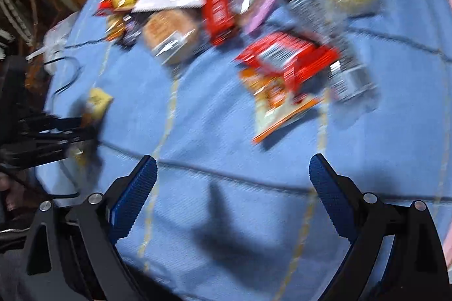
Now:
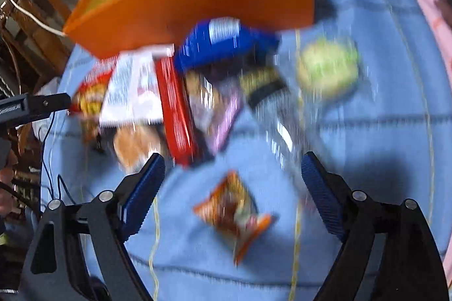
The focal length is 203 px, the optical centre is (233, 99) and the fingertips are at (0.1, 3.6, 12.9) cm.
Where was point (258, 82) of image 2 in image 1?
out of view
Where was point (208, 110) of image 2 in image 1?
out of view
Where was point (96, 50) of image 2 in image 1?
out of view
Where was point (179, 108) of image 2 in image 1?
out of view
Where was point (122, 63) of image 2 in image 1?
out of view
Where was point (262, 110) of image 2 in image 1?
[296, 3]
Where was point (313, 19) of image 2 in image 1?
out of view
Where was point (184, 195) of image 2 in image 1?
[210, 77]
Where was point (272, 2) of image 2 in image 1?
out of view
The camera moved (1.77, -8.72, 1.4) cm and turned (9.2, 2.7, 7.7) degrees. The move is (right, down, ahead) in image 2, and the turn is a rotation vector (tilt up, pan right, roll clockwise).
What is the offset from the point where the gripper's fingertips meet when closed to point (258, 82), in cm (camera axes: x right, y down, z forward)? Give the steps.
In image 1: out of view, so can't triangulate
Estimated depth ~ 19.7 cm
Right of the camera = (x - centre x) * depth / focal length = (258 - 233) * 19.7 / 203 = 2.4 cm
Down from the camera = (y - centre y) * depth / focal length = (82 - 99) * 19.7 / 203 = -1.6 cm
Offset = (right, down, depth) - fingertips = (2.4, -1.6, 19.7) - (0.1, 3.6, 12.9) = (2.3, -5.2, 6.8) cm
Between the fingers? no
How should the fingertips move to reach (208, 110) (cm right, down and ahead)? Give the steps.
In image 1: out of view, so can't triangulate
Estimated depth ~ 20.0 cm
Right of the camera = (x - centre x) * depth / focal length = (208 - 233) * 20.0 / 203 = -2.5 cm
Down from the camera = (y - centre y) * depth / focal length = (110 - 99) * 20.0 / 203 = 1.1 cm
Offset = (right, down, depth) - fingertips = (-2.5, 1.1, 20.0) - (0.1, 3.6, 12.9) = (-2.6, -2.5, 7.1) cm
Between the fingers? no
